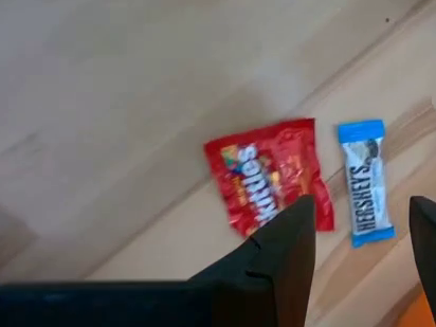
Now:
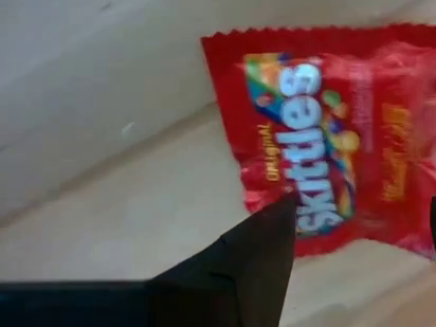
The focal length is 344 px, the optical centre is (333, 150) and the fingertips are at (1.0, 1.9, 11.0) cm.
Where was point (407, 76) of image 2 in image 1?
[295, 141]
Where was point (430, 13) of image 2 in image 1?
[299, 114]
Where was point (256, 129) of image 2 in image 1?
[232, 181]
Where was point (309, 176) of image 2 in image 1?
[261, 197]
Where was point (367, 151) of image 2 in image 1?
[285, 179]
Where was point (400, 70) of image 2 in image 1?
[291, 140]
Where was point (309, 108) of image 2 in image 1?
[254, 165]
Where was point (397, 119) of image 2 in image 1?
[295, 161]
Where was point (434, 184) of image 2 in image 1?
[325, 190]
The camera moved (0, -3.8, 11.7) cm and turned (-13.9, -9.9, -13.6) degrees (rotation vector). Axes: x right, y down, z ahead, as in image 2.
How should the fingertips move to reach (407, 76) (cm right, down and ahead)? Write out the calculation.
Same point in image 1: (295, 141)
Lens distortion: small
Corrected for the turn = (295, 141) rotated by (13.9, 9.9, 13.6) degrees = (368, 54)
Parallax in x = 368 - 407 = -39 px
Pixels from centre = 368 - 333 = 35 px
Depth = (focal length · move right - pixels from centre · move ahead) / parallax = (344 · 0 - 35 · 11.7) / (-39) = (0 - 409.5) / (-39) = -409.5 / (-39) = 10.5 cm
Right of the camera = (x - centre x) · depth / focal length = (407 - 333) · 10.5 / 344 = 2.3 cm
Down from the camera = (y - centre y) · depth / focal length = (76 - 150) · 10.5 / 344 = -2.3 cm
From the fingertips = (right, down, depth) - fingertips = (2.3, -2.3, 10.5) - (1.0, 1.9, 11.0) = (1.3, -4.2, -0.5) cm
Between the fingers? no
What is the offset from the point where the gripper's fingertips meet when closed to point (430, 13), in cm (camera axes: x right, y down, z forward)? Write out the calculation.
Same point in image 1: (299, 114)
Lens distortion: small
Corrected for the turn = (299, 114) rotated by (13.9, 9.9, 13.6) degrees = (378, 26)
Parallax in x = 378 - 430 = -52 px
Pixels from centre = 378 - 333 = 45 px
Depth = (focal length · move right - pixels from centre · move ahead) / parallax = (344 · 0 - 45 · 11.7) / (-52) = (0 - 526.5) / (-52) = -526.5 / (-52) = 10.1 cm
Right of the camera = (x - centre x) · depth / focal length = (430 - 333) · 10.1 / 344 = 2.8 cm
Down from the camera = (y - centre y) · depth / focal length = (13 - 150) · 10.1 / 344 = -4.0 cm
From the fingertips = (right, down, depth) - fingertips = (2.8, -4.0, 10.1) - (1.0, 1.9, 11.0) = (1.8, -5.9, -0.9) cm
Between the fingers? no
